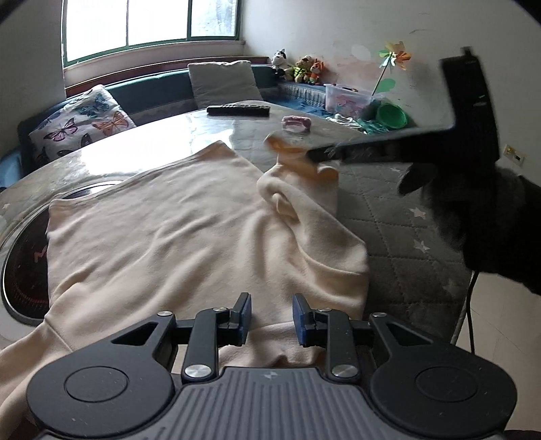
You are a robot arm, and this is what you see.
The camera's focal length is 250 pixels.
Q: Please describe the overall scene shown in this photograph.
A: A large piece of tan or light brown cloth is spread over a grey, patterned surface in an indoor room, with black robotic gripper parts visible in the foreground and at the right. Cushions lie towards the back beneath a window, and soft toys, a pinwheel and a plastic container are gathered in the far corner.
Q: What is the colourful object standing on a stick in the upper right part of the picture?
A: A toy pinwheel
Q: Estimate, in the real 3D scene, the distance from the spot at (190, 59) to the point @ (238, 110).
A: 210.2 cm.
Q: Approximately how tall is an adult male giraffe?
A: An adult male giraffe is typically about five to five and a half metres tall.
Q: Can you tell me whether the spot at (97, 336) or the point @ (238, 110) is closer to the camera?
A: The spot at (97, 336).
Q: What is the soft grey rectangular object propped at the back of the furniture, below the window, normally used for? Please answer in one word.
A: Cushioning
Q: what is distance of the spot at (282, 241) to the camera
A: 22.7 cm.
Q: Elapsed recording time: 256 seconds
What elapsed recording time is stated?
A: 256 seconds
